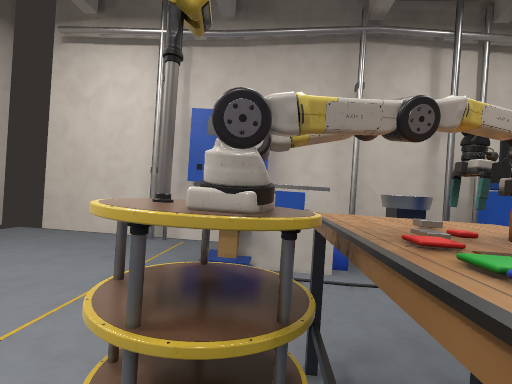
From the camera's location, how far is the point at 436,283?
292 millimetres

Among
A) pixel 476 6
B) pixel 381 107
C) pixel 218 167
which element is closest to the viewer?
pixel 218 167

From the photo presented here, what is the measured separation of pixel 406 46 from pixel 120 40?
5.10 m

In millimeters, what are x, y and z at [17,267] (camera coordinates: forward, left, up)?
(2951, 2464, -780)

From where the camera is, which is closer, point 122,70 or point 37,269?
point 37,269

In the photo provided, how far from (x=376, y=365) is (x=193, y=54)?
528.1 cm

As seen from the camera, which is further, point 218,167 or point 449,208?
point 449,208

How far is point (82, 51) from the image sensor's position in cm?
531.0

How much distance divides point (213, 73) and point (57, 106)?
300.3cm

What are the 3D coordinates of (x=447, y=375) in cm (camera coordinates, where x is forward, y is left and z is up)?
(157.5, -105.6, -101.2)

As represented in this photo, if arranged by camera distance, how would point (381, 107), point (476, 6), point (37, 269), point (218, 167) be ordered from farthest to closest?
1. point (476, 6)
2. point (37, 269)
3. point (381, 107)
4. point (218, 167)

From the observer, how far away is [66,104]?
209.79 inches

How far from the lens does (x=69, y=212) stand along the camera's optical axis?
5.32 meters

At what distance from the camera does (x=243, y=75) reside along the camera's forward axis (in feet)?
16.73

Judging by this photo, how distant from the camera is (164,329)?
21.20 inches

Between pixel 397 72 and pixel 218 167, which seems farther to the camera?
pixel 397 72

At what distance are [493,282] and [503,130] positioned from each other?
0.51 metres

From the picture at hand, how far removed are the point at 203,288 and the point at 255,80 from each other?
15.958 ft

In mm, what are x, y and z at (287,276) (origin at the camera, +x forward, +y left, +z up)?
(594, -65, -176)

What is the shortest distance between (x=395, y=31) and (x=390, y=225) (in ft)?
15.92

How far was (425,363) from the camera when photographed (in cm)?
167.8

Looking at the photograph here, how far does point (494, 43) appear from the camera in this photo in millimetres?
4807

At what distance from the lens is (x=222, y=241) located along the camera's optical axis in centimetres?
334.0
